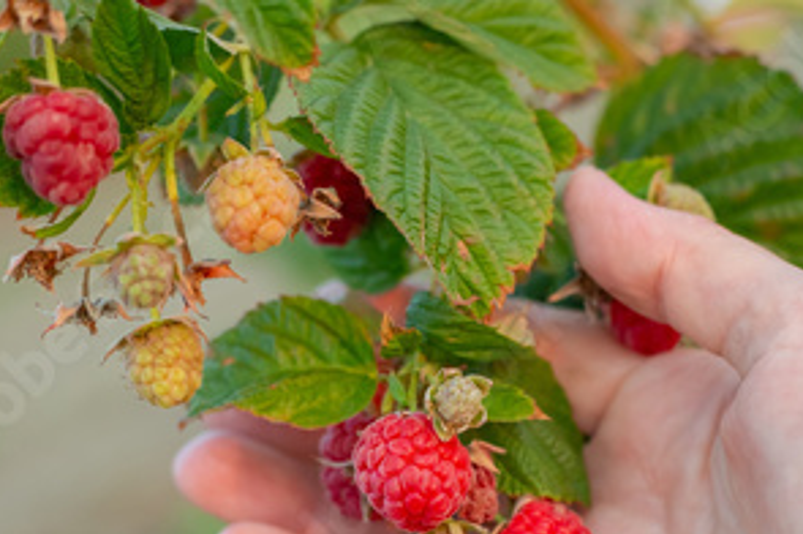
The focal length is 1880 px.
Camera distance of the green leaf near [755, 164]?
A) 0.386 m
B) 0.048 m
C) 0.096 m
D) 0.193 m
A) 0.386 m

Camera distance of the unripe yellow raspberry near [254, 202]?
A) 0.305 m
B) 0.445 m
A) 0.305 m

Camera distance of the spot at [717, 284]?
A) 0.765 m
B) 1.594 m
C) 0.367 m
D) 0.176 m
C) 0.367 m

